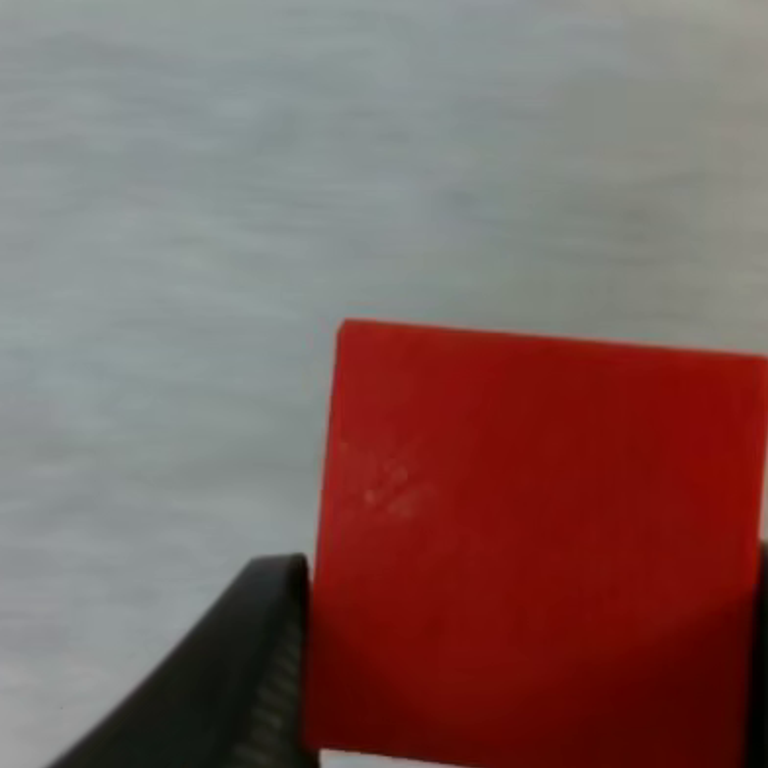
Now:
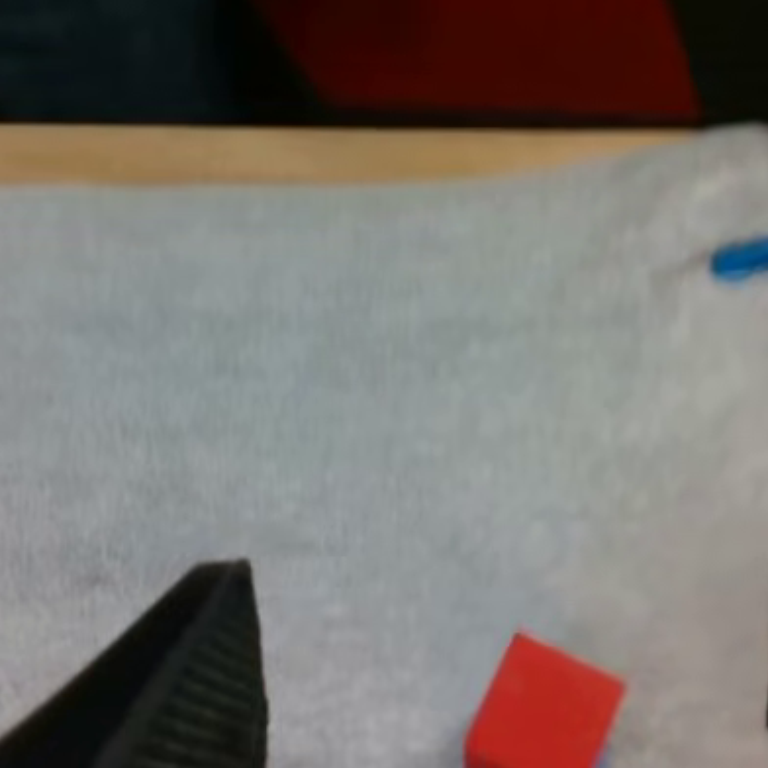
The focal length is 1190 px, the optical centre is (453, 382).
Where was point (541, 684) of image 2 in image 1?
out of view
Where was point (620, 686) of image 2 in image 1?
out of view
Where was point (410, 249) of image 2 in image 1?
out of view
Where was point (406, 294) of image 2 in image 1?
out of view
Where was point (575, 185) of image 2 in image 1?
out of view
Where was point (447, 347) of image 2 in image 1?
out of view
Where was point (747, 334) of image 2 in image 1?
out of view
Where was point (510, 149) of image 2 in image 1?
out of view
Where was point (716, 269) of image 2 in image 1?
out of view
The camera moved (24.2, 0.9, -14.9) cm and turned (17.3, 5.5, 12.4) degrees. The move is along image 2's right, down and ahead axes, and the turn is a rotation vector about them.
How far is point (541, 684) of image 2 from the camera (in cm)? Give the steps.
In image 1: out of view, so can't triangulate
Depth ≈ 37.7 cm
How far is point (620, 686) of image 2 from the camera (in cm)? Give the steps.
In image 1: out of view, so can't triangulate
Depth ≈ 37.7 cm
